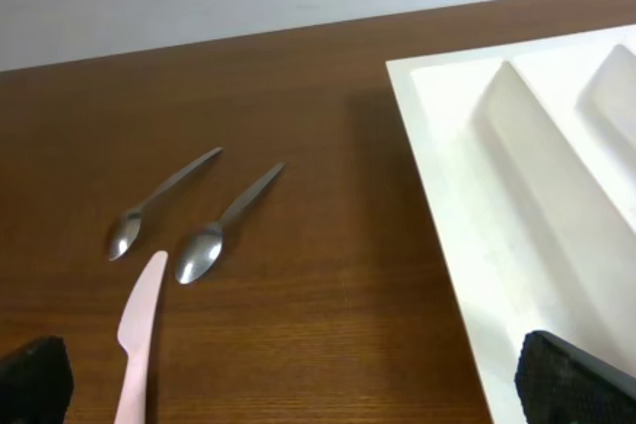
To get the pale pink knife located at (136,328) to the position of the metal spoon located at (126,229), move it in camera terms 0.031 m left, 0.055 m up and 0.068 m forward.
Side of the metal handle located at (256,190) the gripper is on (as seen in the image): right
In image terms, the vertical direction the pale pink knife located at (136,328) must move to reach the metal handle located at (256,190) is up.
